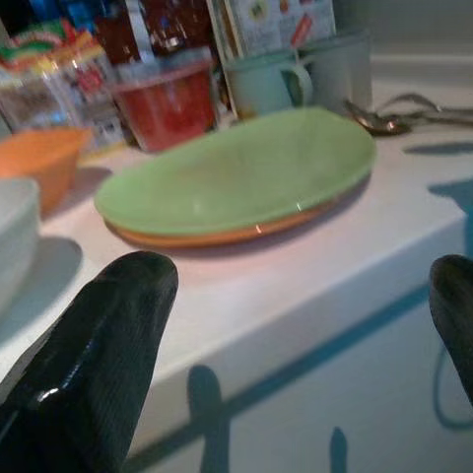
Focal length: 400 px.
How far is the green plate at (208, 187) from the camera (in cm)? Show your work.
Real size ~ 20.5 cm
Endpoints: (107, 221), (368, 136)
Apparent size = sqrt((368 - 107)**2 + (221 - 136)**2) = 274 px
Depth = focal length * real size / apparent size = 400 * 20.5 / 274 = 29.9 cm
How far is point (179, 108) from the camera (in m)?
0.456
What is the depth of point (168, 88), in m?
0.440
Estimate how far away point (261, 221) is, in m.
0.232
